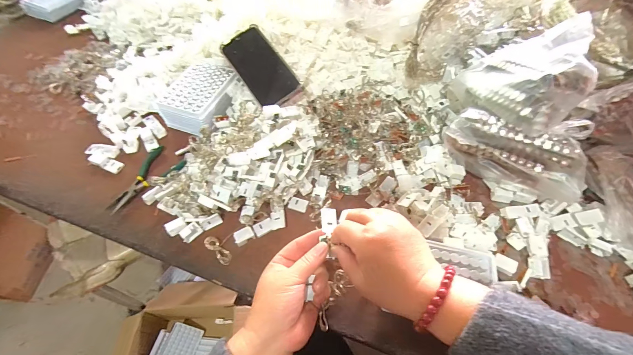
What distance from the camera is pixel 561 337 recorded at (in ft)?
0.66

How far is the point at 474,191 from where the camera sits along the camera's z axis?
0.45 meters

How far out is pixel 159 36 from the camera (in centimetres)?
67.1

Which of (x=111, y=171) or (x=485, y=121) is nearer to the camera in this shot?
(x=485, y=121)

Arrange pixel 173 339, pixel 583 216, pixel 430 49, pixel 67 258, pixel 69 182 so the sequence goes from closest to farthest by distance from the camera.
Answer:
pixel 583 216 → pixel 69 182 → pixel 430 49 → pixel 67 258 → pixel 173 339

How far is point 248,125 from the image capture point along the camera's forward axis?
0.43 m

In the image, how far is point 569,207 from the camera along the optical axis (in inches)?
15.70

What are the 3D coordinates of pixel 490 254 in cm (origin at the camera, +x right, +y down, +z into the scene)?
(22.3, 9.9, 36.8)

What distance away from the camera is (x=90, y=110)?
0.55 m

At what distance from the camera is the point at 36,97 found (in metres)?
0.60

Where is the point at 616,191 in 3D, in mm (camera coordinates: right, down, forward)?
(371, 17, 355)

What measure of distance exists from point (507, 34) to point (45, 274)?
162.1 cm

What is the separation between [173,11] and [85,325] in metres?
1.13

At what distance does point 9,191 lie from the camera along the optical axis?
455 mm

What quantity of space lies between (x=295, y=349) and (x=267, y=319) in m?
0.04

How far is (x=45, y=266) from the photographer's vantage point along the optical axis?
43.76 inches

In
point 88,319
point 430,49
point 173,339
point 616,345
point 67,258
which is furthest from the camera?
point 88,319

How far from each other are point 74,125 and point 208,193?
36.0 cm

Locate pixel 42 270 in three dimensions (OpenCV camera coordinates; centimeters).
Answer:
(-105.4, 35.9, 110.5)

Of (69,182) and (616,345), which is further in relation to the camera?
(69,182)

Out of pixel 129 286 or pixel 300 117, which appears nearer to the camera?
pixel 300 117

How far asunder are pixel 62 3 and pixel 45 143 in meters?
0.53

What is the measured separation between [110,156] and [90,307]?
0.92 metres
